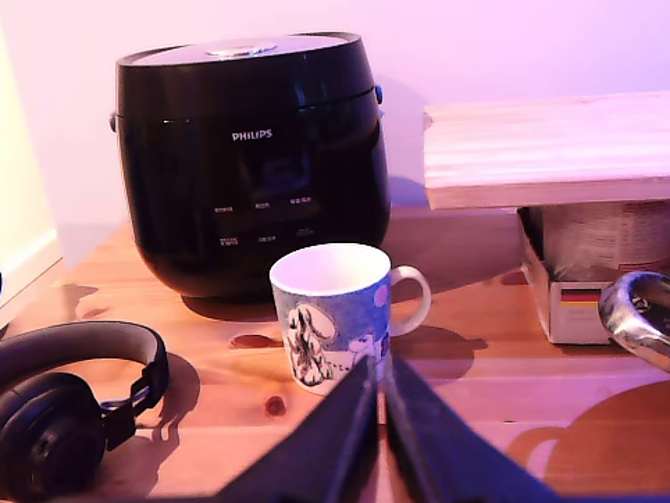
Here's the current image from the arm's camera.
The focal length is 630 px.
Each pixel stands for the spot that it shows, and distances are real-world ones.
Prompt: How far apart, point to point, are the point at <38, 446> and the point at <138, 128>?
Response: Around 23.9 cm

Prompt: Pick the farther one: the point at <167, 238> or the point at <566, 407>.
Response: The point at <167, 238>

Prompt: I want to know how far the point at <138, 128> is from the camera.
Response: Around 47.2 cm

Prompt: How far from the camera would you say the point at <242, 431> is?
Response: Around 39.8 cm

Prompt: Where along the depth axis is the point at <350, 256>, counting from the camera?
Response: Around 44.0 cm

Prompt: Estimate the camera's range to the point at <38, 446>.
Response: Around 32.8 cm

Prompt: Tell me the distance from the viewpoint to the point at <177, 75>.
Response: Around 44.5 cm

